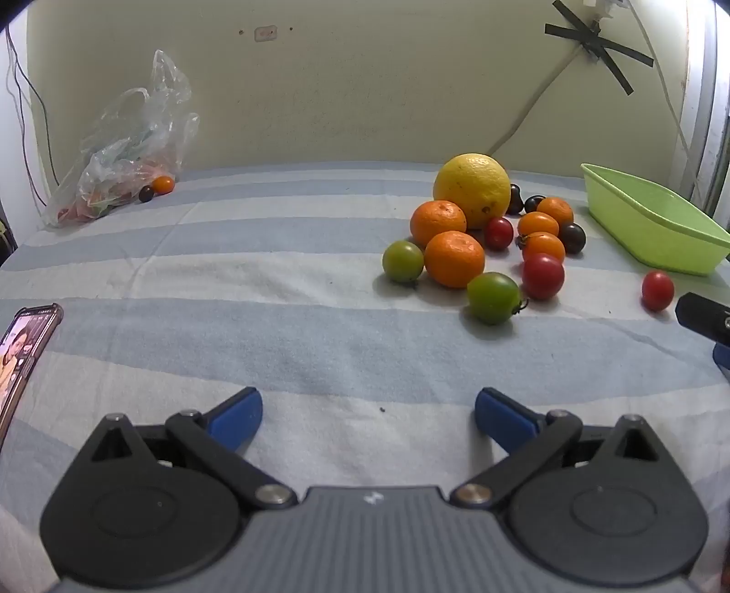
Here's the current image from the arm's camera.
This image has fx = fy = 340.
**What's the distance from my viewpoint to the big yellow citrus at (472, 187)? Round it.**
9 inches

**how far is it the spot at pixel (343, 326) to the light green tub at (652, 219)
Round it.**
10 inches

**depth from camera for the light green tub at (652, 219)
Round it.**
8 inches

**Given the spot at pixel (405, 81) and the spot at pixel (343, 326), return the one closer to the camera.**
the spot at pixel (343, 326)

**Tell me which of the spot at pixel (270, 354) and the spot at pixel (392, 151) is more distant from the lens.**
the spot at pixel (392, 151)

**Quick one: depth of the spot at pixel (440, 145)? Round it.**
18 inches

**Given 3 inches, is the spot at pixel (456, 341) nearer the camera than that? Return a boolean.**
false

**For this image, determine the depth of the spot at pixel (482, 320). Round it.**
7 inches

